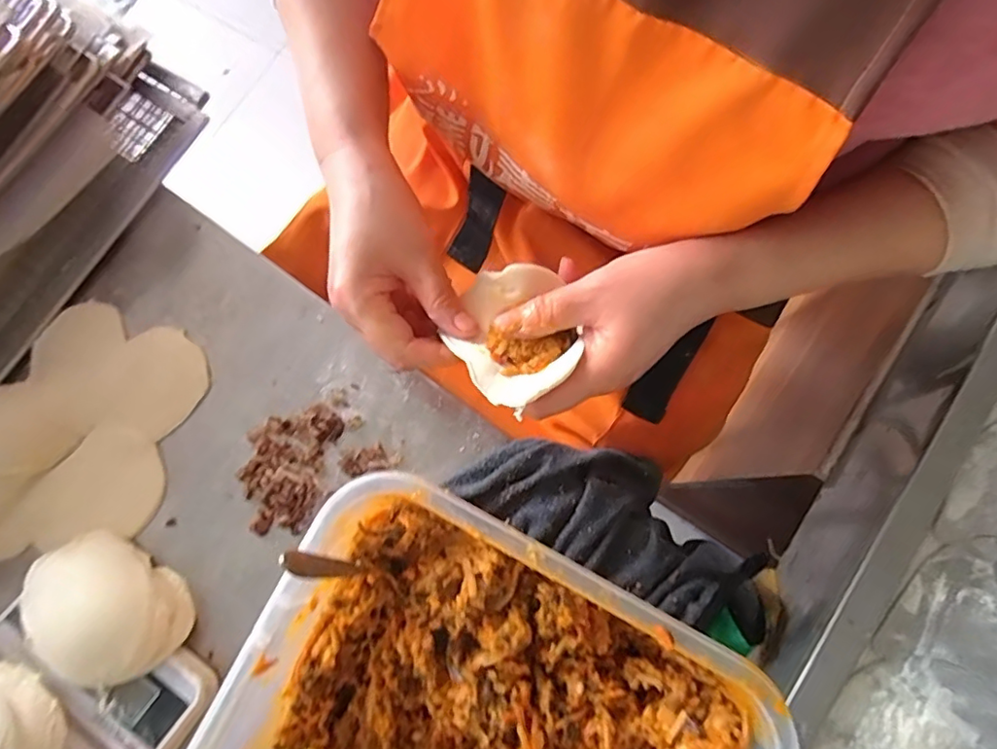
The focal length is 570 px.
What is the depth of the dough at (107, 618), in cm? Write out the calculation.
Edge pixels: (19, 611), (195, 612)
Physical size ≈ 12.4 cm
Apparent size = sqrt((195 - 19)^2 + (612 - 611)^2) = 176 px
Depth = focal length * physical size / apparent size = 570 * 12.4 / 176 = 40.2 cm
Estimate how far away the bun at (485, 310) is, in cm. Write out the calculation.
Edge pixels: (475, 276), (563, 382)
Physical size ≈ 7.7 cm
Apparent size = sqrt((563 - 475)^2 + (382 - 276)^2) = 138 px
Depth = focal length * physical size / apparent size = 570 * 7.7 / 138 = 31.8 cm
